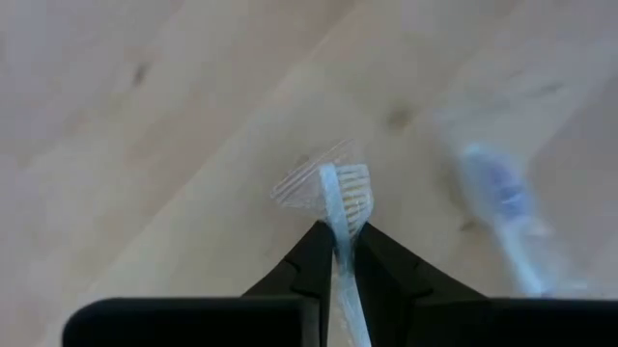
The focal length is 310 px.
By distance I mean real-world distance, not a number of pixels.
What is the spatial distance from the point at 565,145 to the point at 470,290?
0.325ft

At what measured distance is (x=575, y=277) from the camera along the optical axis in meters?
0.124

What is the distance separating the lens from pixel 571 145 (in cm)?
12.3

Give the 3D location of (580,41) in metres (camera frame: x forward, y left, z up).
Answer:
(0.123, -0.107, 0.053)

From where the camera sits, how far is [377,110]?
0.389ft

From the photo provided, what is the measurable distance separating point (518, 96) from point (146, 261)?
0.155 meters

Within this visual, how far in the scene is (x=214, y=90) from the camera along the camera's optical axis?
115mm

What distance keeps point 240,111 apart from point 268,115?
0.034 feet

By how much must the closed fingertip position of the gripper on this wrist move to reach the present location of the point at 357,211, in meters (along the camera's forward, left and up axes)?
(0.000, -0.006, 0.007)

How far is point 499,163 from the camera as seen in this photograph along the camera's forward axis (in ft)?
0.398

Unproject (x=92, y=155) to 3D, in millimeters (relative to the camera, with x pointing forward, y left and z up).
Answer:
(113, 80, 8)

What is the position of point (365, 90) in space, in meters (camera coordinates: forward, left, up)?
(0.118, -0.020, 0.033)

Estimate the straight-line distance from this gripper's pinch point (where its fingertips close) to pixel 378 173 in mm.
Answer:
27

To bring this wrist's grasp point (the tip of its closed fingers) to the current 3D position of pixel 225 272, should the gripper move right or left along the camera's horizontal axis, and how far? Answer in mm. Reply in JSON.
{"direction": "left", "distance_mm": 42}

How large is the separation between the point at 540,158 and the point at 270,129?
10.6 centimetres

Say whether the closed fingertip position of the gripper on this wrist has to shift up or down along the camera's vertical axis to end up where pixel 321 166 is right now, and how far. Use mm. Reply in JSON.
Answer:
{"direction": "up", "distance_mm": 23}

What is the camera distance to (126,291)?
114 mm

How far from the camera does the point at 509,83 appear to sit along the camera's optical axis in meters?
0.121

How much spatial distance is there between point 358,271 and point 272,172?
0.047 m

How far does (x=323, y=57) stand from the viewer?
117 mm

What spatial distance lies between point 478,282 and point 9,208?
0.177m

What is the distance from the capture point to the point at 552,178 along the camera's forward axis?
0.403 ft
